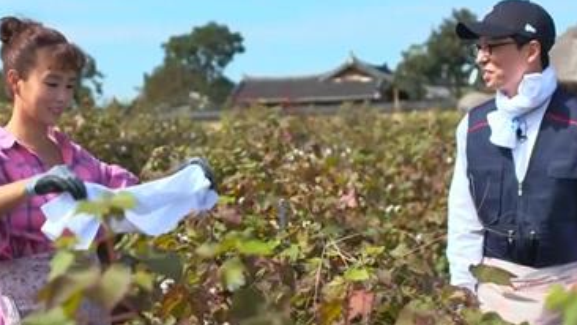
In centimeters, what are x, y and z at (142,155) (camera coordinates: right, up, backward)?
(-103, 5, -903)

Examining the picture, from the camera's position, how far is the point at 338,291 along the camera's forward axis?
88.8 inches

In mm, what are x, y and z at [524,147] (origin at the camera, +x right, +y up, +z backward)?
(545, 35, -2964)

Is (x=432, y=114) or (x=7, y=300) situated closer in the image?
(x=7, y=300)

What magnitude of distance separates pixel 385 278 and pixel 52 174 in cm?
64

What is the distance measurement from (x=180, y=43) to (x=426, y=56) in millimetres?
23144

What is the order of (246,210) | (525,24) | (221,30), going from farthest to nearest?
(221,30), (246,210), (525,24)

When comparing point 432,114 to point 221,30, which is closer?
point 432,114

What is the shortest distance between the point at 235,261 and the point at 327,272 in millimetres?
965

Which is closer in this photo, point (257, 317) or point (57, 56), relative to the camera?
point (257, 317)

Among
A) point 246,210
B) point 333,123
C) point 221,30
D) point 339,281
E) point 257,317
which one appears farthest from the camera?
point 221,30

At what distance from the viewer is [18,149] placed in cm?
261

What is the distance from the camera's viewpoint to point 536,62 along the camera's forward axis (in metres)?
2.97

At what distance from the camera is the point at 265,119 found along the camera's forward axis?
9301 millimetres

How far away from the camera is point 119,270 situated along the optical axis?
1.43 meters

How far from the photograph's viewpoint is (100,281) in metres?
1.41

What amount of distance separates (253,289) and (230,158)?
3.92 m

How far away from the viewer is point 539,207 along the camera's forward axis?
2927mm

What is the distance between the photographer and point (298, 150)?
684 centimetres

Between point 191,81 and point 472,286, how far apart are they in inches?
1933

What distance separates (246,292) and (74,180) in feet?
2.11

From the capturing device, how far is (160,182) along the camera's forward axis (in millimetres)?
2486

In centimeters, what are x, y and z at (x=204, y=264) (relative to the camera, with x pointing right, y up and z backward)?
(-15, -19, -234)
